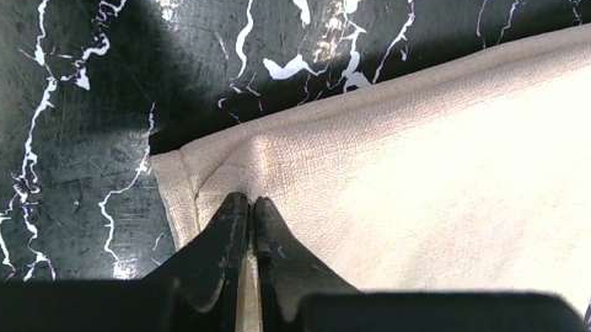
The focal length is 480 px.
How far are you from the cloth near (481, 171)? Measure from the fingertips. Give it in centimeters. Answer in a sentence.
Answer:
The fingertips are 11.8 centimeters from the cloth near (481, 171).
